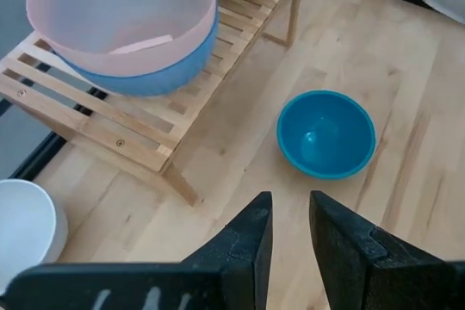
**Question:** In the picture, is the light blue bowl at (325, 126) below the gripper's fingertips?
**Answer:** no

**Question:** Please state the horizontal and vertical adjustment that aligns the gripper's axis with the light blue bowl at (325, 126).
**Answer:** right by 8.8 centimetres and down by 6.1 centimetres

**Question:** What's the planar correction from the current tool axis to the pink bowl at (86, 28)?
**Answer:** left by 20.8 centimetres and up by 8.5 centimetres

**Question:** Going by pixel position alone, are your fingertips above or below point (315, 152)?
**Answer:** below

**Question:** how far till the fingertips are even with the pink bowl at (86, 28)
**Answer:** 23.0 centimetres

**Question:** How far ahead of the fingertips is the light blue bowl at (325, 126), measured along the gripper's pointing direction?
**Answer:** 39.2 centimetres

